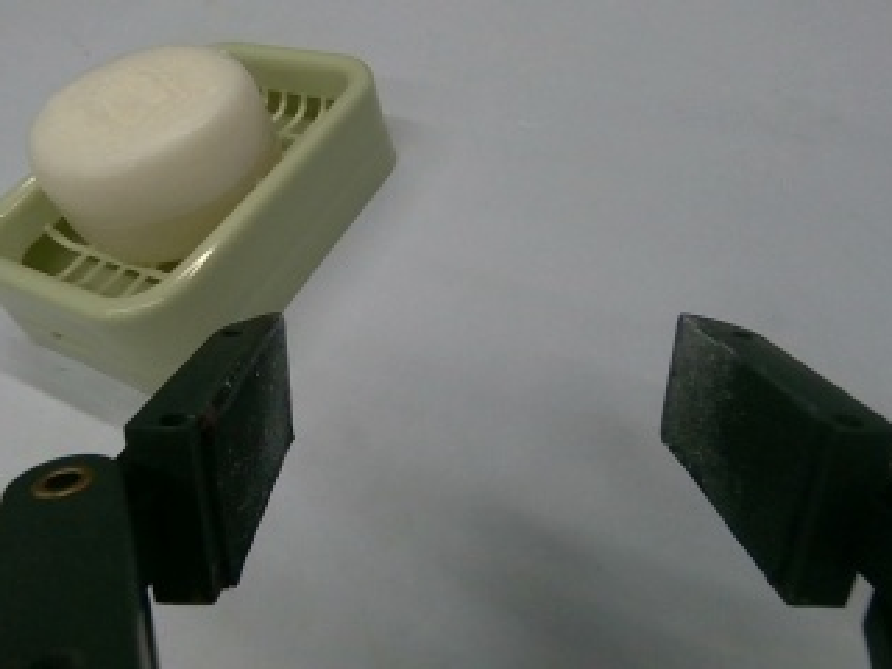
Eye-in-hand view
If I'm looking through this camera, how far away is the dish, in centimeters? roughly 16.1 centimetres
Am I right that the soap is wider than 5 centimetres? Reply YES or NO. YES
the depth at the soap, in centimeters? roughly 15.3 centimetres
